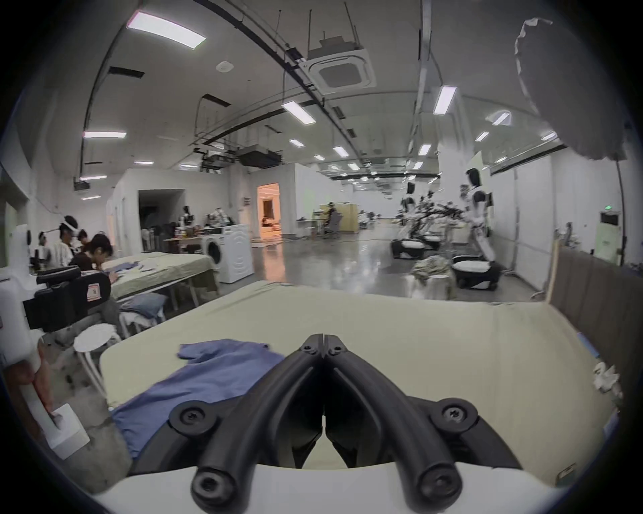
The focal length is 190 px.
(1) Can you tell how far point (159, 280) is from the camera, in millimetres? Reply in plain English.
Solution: In this image, the depth of point (159, 280) is roughly 1257 millimetres.
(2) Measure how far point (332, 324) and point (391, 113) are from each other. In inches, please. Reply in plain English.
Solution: The distance from point (332, 324) to point (391, 113) is 312.6 inches.
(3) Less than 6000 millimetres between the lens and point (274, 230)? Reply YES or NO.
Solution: NO
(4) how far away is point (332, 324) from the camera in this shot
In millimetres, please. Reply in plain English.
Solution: Point (332, 324) has a depth from the camera of 756 millimetres.
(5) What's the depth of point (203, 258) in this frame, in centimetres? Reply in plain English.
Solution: Seen from the camera, point (203, 258) lies at a depth of 174.4 centimetres.
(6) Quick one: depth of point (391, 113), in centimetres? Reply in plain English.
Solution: Point (391, 113) sits 557.0 centimetres from the camera.
